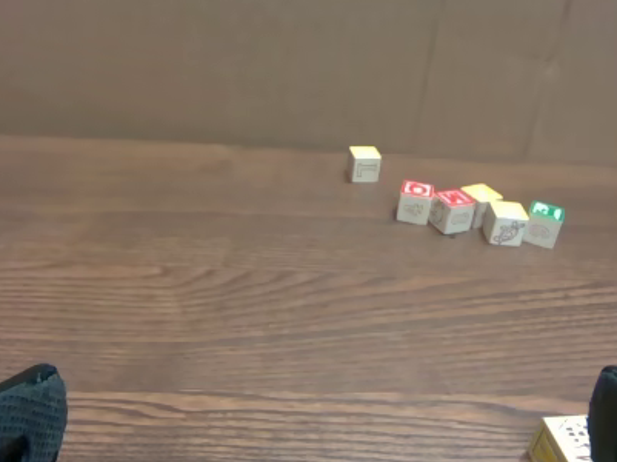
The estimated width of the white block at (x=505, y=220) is 0.037 m.
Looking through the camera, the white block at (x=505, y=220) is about 0.446 m away.
